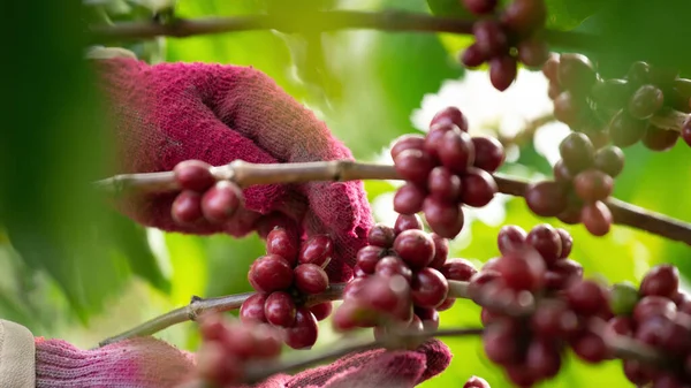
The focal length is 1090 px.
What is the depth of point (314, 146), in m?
0.462
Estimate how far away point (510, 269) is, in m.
0.297
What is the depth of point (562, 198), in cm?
34.9
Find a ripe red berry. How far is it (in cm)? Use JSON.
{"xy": [456, 151], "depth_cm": 33.8}
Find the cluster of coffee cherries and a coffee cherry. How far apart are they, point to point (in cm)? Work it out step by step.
Cluster of coffee cherries: pixel (401, 280), depth ≈ 33.5 cm
Coffee cherry: pixel (271, 274), depth ≈ 39.6 cm
Gap across the image ≈ 4.4 cm
Depth gap = 39.6 - 33.5 = 6.1 cm
Straight-line distance = √(gap across the image² + depth gap²) = √(4.4² + 6.1²) = 7.5 cm
